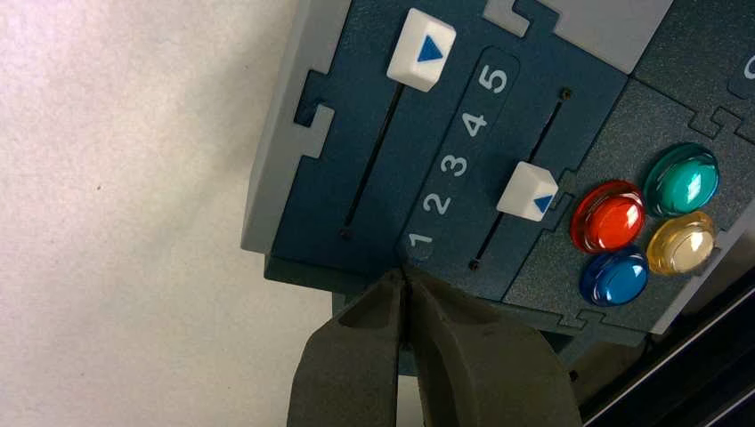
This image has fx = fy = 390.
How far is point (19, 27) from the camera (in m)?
0.159
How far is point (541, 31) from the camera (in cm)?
12.0
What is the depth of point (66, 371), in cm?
23.4
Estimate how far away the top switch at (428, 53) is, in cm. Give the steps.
True span ≈ 1.4 cm
Edges: (397, 41), (445, 60)
Span in pixels = √((445 - 397)² + (60 - 41)²) = 52 px
Depth = focal length × true span / span in pixels = 390 × 1.4 / 52 = 10.5 cm
